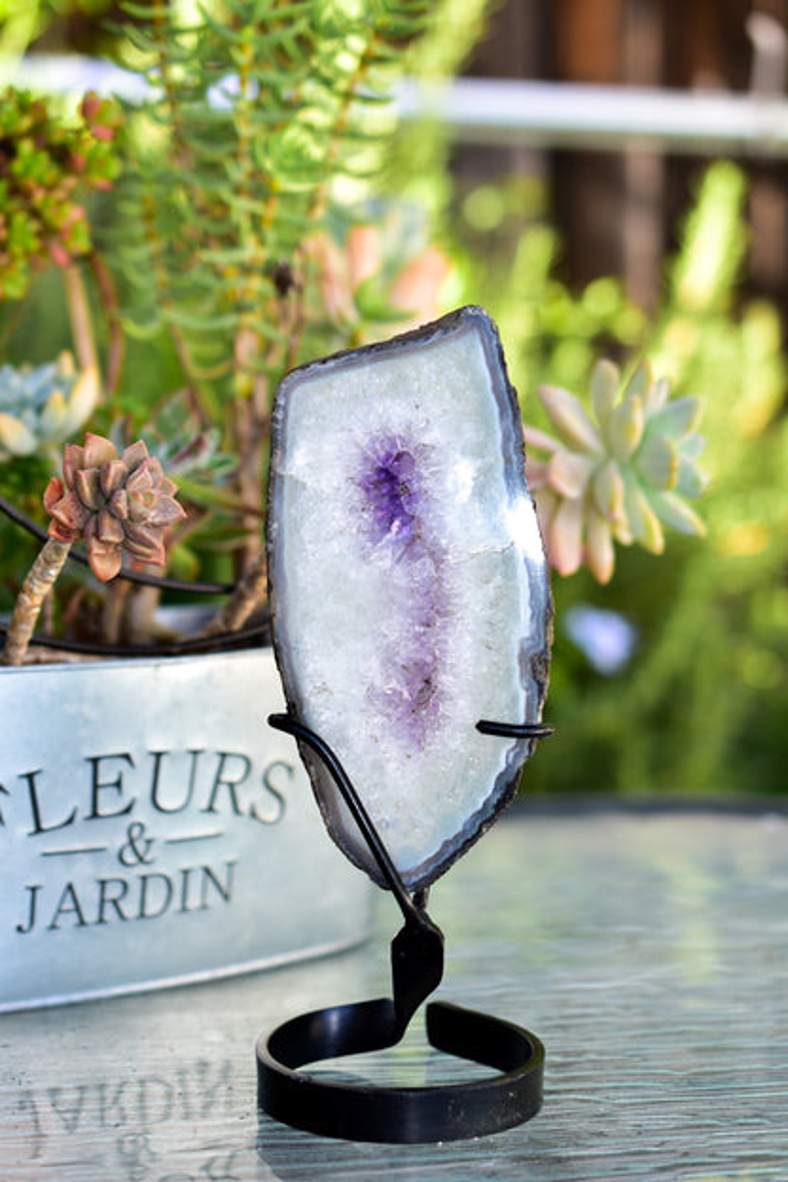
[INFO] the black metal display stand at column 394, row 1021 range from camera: 0.68 m.
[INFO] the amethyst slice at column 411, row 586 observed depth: 0.64 m.
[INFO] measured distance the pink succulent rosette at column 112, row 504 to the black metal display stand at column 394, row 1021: 0.18 m.
